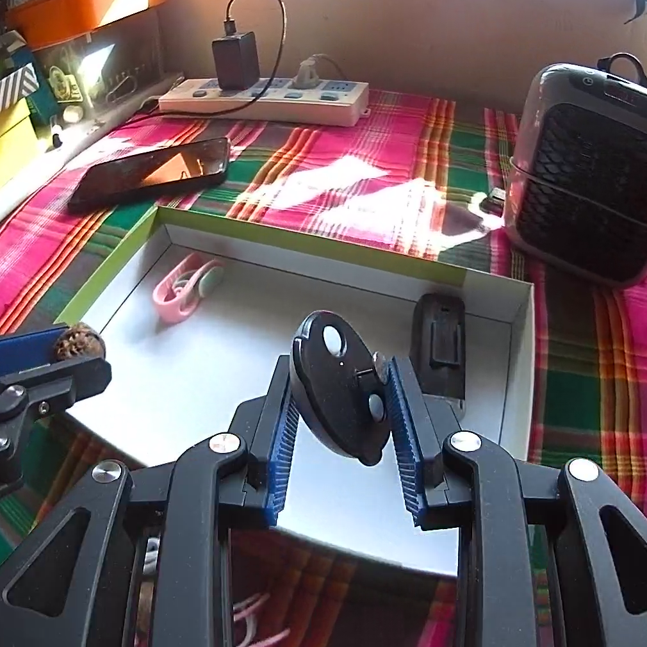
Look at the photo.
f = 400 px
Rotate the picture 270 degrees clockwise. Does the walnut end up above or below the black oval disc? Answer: below
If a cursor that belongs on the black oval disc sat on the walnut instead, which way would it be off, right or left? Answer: left
